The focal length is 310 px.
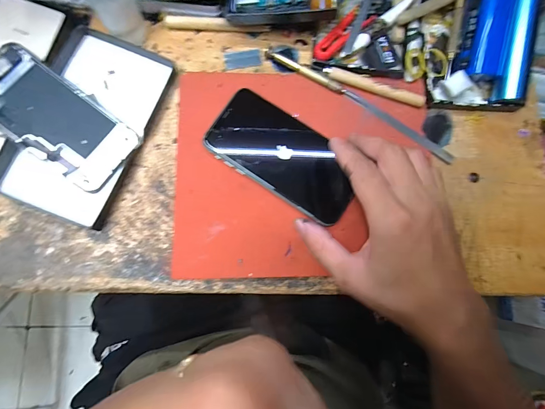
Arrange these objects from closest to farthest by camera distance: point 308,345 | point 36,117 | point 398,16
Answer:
point 36,117 → point 398,16 → point 308,345

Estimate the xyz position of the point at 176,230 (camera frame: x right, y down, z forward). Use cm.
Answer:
(-8.7, 2.4, 27.6)

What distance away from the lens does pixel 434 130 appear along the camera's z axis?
0.32 m

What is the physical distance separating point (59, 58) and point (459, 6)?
15.85 inches

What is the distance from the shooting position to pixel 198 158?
0.945ft

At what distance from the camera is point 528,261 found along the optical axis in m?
0.31

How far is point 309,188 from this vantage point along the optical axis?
424 millimetres

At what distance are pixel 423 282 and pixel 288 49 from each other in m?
0.26

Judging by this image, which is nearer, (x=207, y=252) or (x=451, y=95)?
(x=207, y=252)

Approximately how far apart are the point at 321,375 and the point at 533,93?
1.329 ft

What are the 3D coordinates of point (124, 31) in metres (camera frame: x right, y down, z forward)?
(-0.140, -0.163, 0.284)

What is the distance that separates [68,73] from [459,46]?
1.304 ft

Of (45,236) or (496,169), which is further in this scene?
(496,169)

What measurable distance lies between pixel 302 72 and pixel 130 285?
0.26 meters

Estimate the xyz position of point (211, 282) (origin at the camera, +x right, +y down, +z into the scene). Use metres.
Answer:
(-0.056, 0.071, 0.277)

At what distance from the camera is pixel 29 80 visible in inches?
10.56

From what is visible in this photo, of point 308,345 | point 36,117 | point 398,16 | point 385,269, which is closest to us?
point 385,269

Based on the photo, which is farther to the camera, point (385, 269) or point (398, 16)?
point (398, 16)

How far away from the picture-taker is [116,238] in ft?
0.90

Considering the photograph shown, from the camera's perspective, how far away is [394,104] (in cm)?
32.1

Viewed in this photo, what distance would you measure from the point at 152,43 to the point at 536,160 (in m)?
0.42

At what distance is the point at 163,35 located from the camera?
0.32 meters

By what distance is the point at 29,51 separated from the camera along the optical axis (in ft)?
0.90
